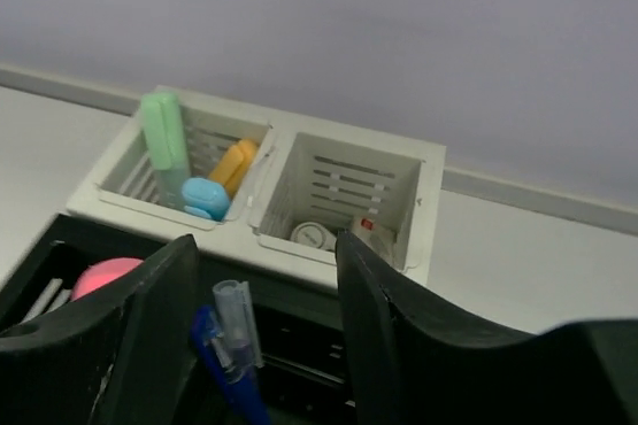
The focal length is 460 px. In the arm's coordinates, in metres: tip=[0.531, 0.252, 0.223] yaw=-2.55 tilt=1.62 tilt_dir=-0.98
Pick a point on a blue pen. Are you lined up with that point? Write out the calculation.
Blue pen: at (235, 383)
Where the gripper would land if it went straight down: (280, 412)
Offset right in the image ≈ -0.016 m
Offset up in the image ≈ -0.018 m (measured parallel to the ground, though from here the point appears above the landing spot)
Image right, in the arm's axes = (cos(yaw), sin(yaw)) = (cos(-2.55), sin(-2.55)) = (-0.830, -0.558)
Image up, in the arm's axes = (-sin(yaw), cos(yaw)) = (0.558, -0.830)
Move = offset right · image right + offset up · image up = -0.016 · (-0.830, -0.558) + (-0.018) · (0.558, -0.830) = (0.003, 0.024) m
Goal = tip + move = (0.531, 0.252) + (0.003, 0.024) = (0.534, 0.276) m
Distance to move = √(0.003² + 0.024²) = 0.024 m
Lined up (within 0.02 m)? 0.024 ≥ 0.02, so no
